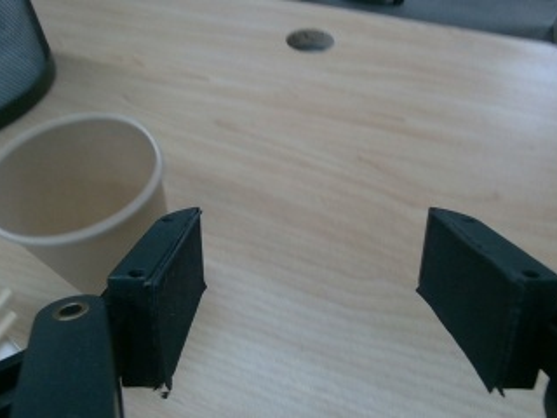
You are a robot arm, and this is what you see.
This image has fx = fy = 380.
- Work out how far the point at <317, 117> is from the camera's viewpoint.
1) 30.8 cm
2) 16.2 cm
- 1
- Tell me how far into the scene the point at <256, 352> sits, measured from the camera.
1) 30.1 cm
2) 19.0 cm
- 2
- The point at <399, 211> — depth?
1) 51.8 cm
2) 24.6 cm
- 2
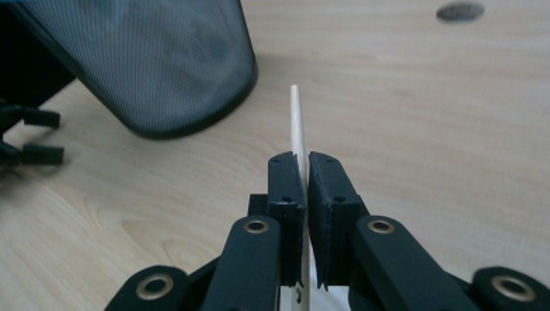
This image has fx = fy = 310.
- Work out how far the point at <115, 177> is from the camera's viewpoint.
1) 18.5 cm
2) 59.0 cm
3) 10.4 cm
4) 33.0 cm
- 4
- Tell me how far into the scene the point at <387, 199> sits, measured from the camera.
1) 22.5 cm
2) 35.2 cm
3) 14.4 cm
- 1
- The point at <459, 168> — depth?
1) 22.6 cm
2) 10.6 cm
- 1
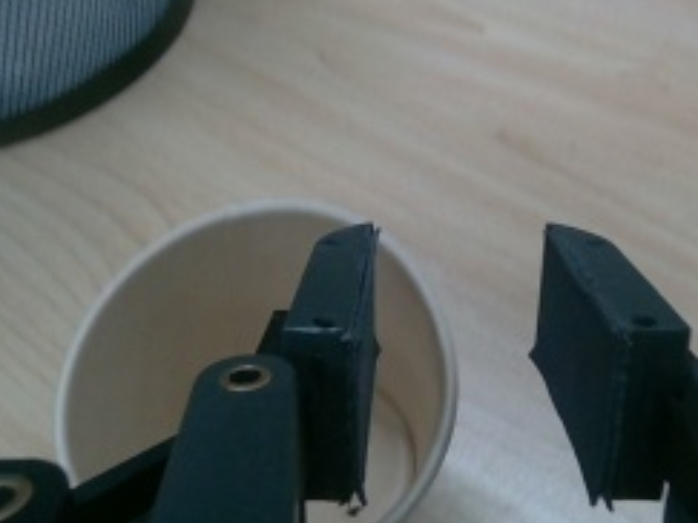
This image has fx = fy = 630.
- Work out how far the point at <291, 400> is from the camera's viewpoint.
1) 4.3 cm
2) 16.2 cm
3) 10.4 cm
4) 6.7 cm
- 4
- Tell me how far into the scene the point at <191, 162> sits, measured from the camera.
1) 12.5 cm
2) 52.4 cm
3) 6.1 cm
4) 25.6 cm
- 4
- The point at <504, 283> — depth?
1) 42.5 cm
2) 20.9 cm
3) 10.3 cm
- 2
